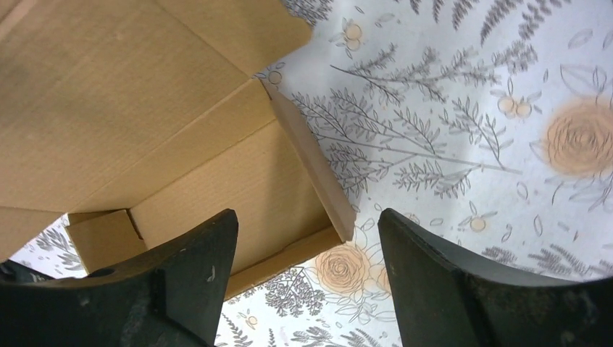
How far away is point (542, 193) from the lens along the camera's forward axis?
0.191m

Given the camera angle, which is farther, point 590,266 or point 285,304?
point 285,304

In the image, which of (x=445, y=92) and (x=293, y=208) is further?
(x=293, y=208)

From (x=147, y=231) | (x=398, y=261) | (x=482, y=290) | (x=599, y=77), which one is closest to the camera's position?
(x=482, y=290)

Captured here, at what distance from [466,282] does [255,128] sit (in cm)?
17.9

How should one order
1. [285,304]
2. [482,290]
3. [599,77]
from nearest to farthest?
[482,290], [599,77], [285,304]

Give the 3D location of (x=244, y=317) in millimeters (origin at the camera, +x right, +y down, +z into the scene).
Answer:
(-51, 120, 258)

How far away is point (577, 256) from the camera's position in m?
0.191

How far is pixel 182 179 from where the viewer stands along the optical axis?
0.250 m

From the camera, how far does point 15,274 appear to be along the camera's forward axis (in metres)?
0.320

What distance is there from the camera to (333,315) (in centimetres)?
23.8

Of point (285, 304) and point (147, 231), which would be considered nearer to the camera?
point (285, 304)

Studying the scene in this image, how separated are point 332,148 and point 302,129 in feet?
0.098

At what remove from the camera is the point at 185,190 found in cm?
25.1

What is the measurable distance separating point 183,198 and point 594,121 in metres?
0.281

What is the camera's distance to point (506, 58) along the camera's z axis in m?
0.186

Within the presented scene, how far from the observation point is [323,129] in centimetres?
22.0

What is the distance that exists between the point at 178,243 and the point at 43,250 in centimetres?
30.2

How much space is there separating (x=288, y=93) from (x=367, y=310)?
169 millimetres

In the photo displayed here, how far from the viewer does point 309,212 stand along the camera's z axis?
0.228 meters

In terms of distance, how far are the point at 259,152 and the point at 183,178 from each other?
2.73 inches

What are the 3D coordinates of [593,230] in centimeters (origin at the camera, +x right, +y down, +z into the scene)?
(17.5, 3.4, 18.7)

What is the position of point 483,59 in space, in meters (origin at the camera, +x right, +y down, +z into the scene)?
(0.108, -0.069, 0.189)
